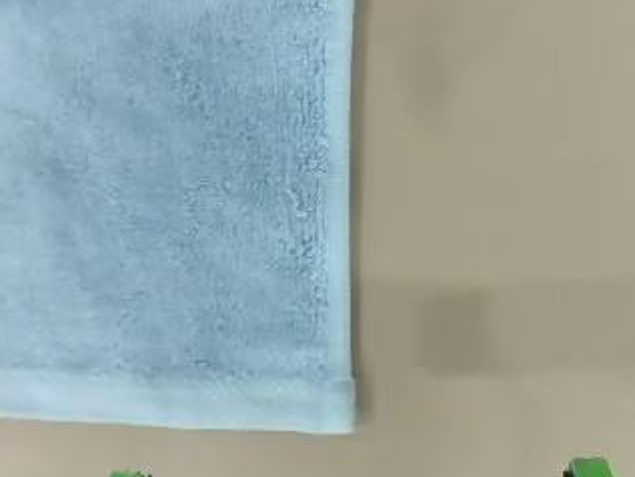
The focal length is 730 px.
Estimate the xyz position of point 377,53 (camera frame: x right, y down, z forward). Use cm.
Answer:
(1.5, -4.9, 18.8)

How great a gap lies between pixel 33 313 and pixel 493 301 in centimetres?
14.3

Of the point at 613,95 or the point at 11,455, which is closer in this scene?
the point at 613,95

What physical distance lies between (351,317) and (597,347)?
0.241 feet

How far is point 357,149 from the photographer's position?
195 mm

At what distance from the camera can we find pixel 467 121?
0.189 m

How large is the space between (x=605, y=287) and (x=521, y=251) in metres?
0.027

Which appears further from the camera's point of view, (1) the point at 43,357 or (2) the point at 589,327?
(1) the point at 43,357

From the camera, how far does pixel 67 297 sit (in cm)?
21.8

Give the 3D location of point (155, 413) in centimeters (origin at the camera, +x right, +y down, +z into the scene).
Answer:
(-5.3, 5.6, 22.5)

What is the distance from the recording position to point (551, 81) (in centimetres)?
18.3

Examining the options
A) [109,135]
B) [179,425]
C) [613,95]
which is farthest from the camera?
[179,425]

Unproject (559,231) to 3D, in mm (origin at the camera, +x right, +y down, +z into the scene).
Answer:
(67, -2, 194)

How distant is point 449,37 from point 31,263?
0.466 ft

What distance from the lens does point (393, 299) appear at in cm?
20.6

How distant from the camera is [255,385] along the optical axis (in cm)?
21.9

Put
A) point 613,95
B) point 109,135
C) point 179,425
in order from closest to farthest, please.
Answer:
point 613,95 → point 109,135 → point 179,425

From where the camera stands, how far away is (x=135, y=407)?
0.741ft

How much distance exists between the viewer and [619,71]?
180 millimetres

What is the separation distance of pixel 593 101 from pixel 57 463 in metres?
0.210

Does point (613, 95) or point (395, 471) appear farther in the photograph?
point (395, 471)

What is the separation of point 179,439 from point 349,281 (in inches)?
3.11

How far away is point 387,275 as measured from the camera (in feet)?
0.669
